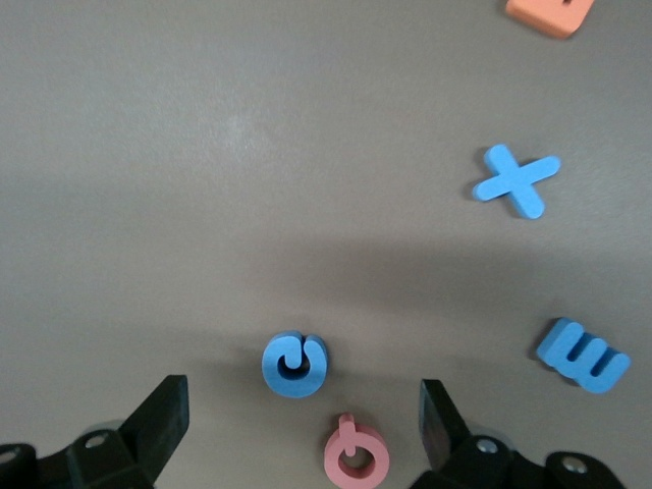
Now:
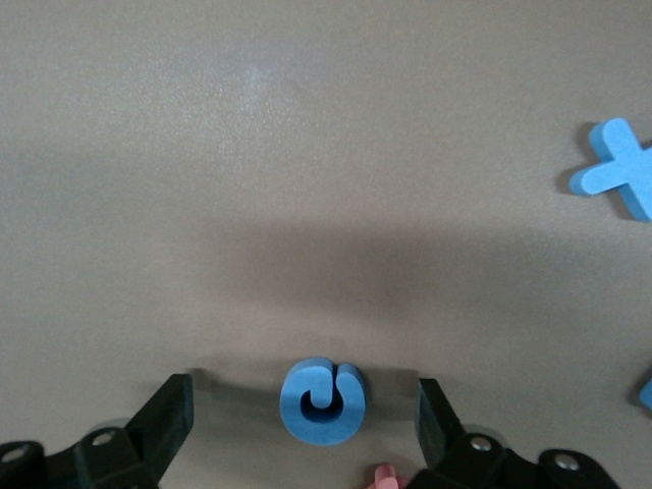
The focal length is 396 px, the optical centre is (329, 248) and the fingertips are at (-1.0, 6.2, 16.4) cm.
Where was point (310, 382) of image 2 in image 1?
[285, 348]
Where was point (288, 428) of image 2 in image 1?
[269, 385]
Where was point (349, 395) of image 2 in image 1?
[314, 358]
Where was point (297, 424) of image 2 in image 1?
[276, 381]
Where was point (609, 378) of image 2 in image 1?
[513, 339]
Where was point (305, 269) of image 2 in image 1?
[278, 264]
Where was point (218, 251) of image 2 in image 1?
[212, 251]
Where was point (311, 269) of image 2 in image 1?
[282, 264]
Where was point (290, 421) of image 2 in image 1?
[270, 379]
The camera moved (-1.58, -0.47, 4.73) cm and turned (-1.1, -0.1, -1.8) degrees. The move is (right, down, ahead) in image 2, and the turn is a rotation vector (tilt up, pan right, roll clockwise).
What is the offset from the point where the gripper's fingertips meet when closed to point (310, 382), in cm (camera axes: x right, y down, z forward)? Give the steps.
Same point in image 1: (285, 348)
Lens distortion: small
Without the rotation = (285, 348) rotated by (1.1, 0.1, 1.8) degrees = (283, 339)
Disparity in y = 339 − 382 = -43 px
Pixels from centre = 339 − 248 = 91 px
Depth = (focal length × move down − pixels from centre × move ahead) / disparity = (396 × (-0.47) − 91 × 4.73) / (-43) = (-186.12 − 430.43) / (-43) = -616.55 / (-43) = 14.3 cm
Right of the camera = (x − centre x) × depth / focal length = (310 − 329) × 14.3 / 396 = -0.7 cm
Down from the camera = (y − centre y) × depth / focal length = (382 − 248) × 14.3 / 396 = 4.8 cm
From the fingertips = (right, down, depth) − fingertips = (-0.7, 4.8, 14.3) − (-1.0, 6.2, 16.4) = (0.3, -1.4, -2.1) cm
Between the fingers? maybe
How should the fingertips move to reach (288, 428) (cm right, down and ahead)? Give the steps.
Same point in image 1: (269, 385)
Lens distortion: small
Without the rotation = (269, 385) rotated by (1.1, 0.1, 1.8) degrees = (266, 375)
Disparity in y = 375 − 428 = -53 px
Pixels from centre = 375 − 248 = 127 px
Depth = (focal length × move down − pixels from centre × move ahead) / disparity = (396 × (-0.47) − 127 × 4.73) / (-53) = (-186.12 − 600.71) / (-53) = -786.83 / (-53) = 14.8 cm
Right of the camera = (x − centre x) × depth / focal length = (288 − 329) × 14.8 / 396 = -1.5 cm
Down from the camera = (y − centre y) × depth / focal length = (428 − 248) × 14.8 / 396 = 6.7 cm
From the fingertips = (right, down, depth) − fingertips = (-1.5, 6.7, 14.8) − (-1.0, 6.2, 16.4) = (-0.5, 0.5, -1.6) cm
Between the fingers? yes
